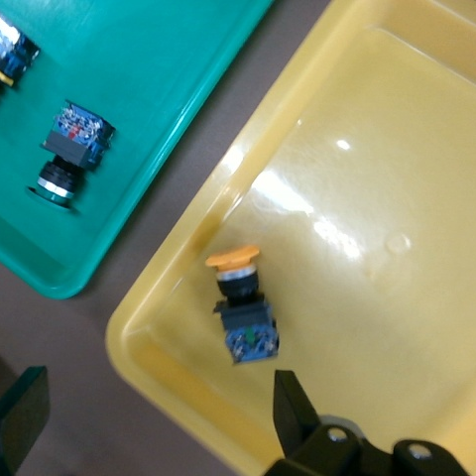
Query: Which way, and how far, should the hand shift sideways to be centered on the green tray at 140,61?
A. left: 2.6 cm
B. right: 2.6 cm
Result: A
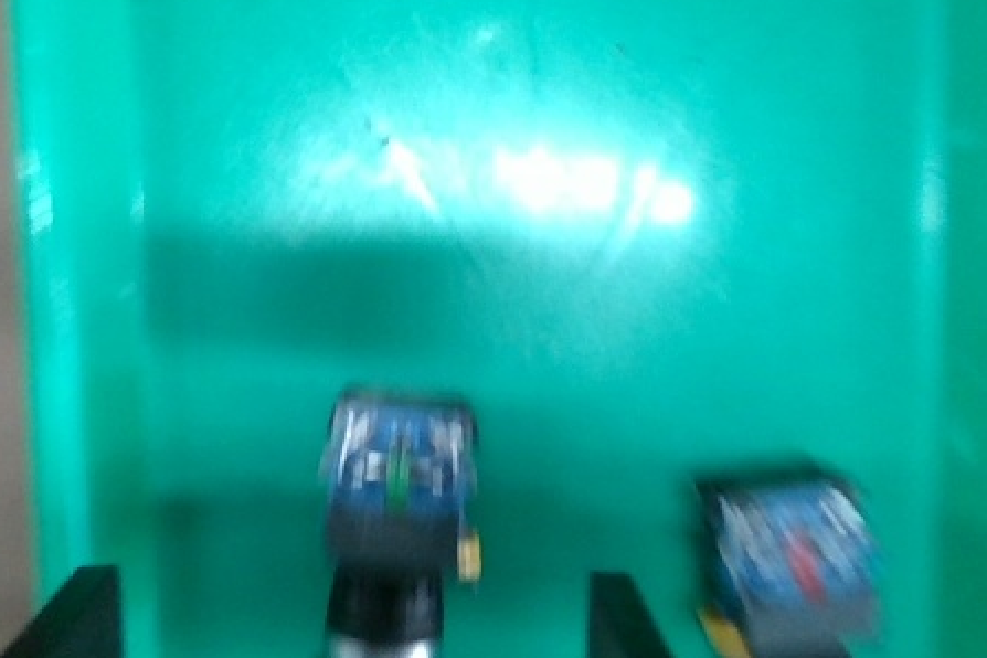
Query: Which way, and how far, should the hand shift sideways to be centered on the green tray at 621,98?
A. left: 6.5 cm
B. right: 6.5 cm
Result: B
